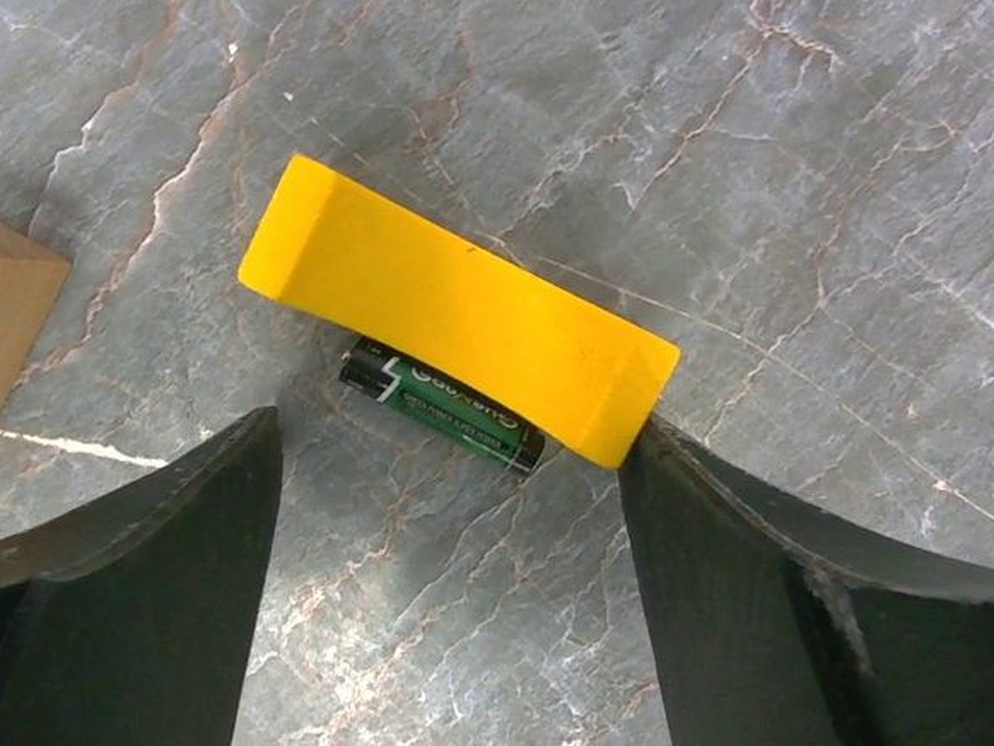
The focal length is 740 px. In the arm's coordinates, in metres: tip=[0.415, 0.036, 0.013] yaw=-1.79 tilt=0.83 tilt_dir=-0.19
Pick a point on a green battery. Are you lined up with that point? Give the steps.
Green battery: at (403, 383)
Spot straight below the gripper: (449, 421)
Gap right in the image: about -0.009 m
Gap up in the image: about 0.008 m
Image right, in the arm's axes = (cos(yaw), sin(yaw)) = (cos(-1.79), sin(-1.79)) = (-0.217, -0.976)
Image up, in the arm's axes = (-sin(yaw), cos(yaw)) = (0.976, -0.217)
Move = gap right * image right + gap up * image up = -0.009 * (-0.217, -0.976) + 0.008 * (0.976, -0.217) = (0.010, 0.007) m
Target = tip + move = (0.415, 0.036) + (0.010, 0.007) = (0.425, 0.043) m
Length of the move = sqrt(0.010^2 + 0.007^2) = 0.012 m
Lined up (within 0.02 m)? 0.012 < 0.02, so yes
